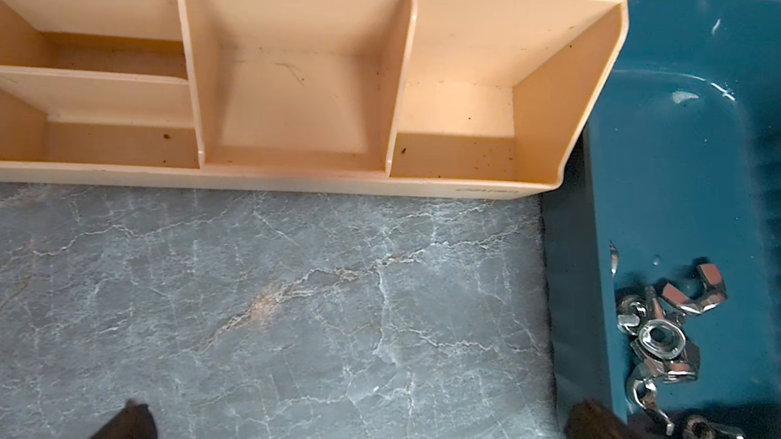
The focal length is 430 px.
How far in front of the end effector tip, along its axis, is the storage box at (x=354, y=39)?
13.7 cm

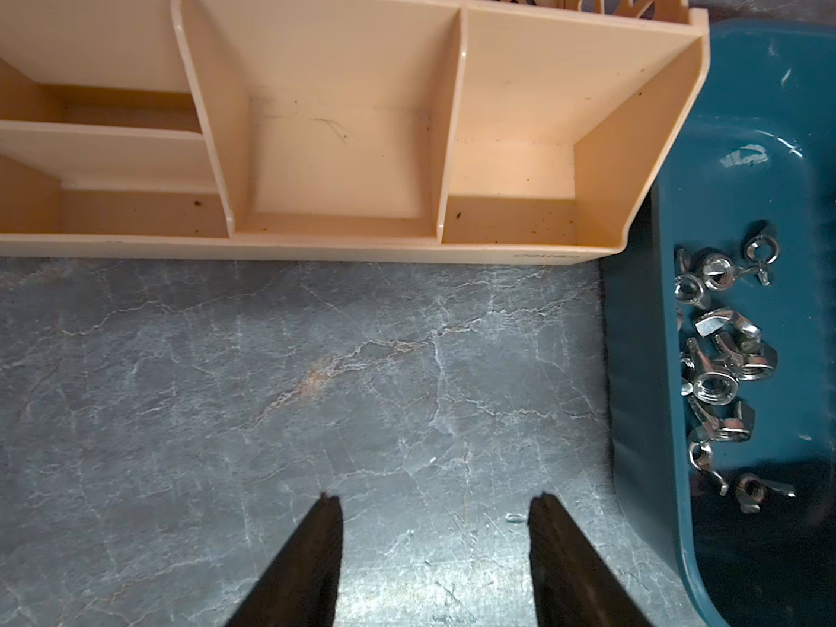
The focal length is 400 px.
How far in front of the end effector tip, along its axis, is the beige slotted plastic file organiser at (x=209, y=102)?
7.8 cm

